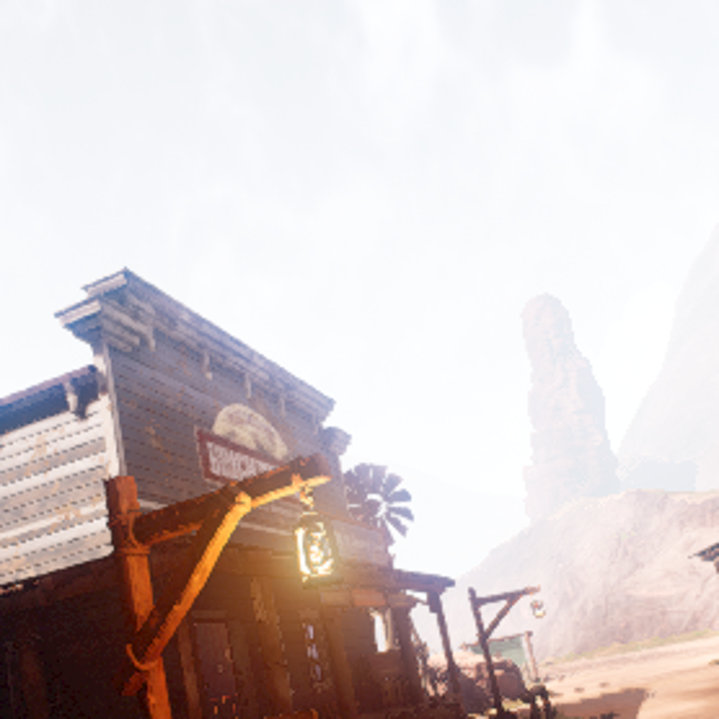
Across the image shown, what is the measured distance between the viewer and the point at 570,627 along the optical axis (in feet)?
201

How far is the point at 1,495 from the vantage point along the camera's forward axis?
1293cm

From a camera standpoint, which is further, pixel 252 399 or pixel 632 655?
pixel 632 655

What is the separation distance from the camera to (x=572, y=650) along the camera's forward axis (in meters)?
58.8

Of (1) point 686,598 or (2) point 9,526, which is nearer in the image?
(2) point 9,526

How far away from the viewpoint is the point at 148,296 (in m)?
14.4

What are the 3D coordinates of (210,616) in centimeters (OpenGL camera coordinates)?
(-247, -429, -1301)

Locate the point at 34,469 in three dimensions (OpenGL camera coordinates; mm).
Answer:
(-5163, -1812, -12838)

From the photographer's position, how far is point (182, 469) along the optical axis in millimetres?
14086

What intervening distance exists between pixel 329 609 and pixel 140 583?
29.4 ft

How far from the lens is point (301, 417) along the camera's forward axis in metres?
20.4

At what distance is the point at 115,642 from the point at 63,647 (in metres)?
0.95

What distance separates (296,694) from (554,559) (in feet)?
211

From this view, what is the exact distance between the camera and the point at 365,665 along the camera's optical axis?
17839 mm

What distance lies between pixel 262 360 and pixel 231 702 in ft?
27.0

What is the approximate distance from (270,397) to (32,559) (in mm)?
7513

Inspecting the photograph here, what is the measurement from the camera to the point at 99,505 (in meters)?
12.2

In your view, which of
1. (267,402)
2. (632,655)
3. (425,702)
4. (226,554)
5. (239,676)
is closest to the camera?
(226,554)

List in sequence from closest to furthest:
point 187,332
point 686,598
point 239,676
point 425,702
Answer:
point 239,676, point 187,332, point 425,702, point 686,598

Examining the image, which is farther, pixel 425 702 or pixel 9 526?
pixel 425 702

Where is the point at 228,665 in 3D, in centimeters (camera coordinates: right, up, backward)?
(-358, -838, -2124)

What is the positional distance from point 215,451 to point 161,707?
10798mm

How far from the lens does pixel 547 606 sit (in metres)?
67.6
